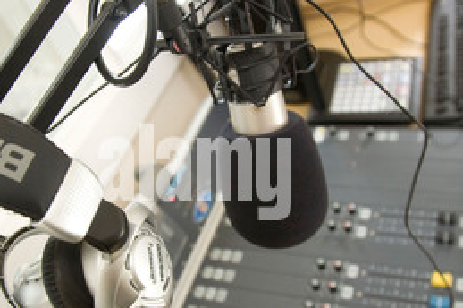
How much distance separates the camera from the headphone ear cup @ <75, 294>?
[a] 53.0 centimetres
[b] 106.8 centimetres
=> [a] 53.0 centimetres
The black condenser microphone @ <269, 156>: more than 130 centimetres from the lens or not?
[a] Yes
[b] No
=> [b] No
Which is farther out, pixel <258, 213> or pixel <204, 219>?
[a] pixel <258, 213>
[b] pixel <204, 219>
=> [b] pixel <204, 219>
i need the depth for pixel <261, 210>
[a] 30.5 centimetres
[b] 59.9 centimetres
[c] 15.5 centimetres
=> [b] 59.9 centimetres
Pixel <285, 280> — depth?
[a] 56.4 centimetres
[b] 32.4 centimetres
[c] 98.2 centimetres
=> [c] 98.2 centimetres
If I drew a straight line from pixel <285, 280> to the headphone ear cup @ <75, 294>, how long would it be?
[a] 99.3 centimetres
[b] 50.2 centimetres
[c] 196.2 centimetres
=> [b] 50.2 centimetres
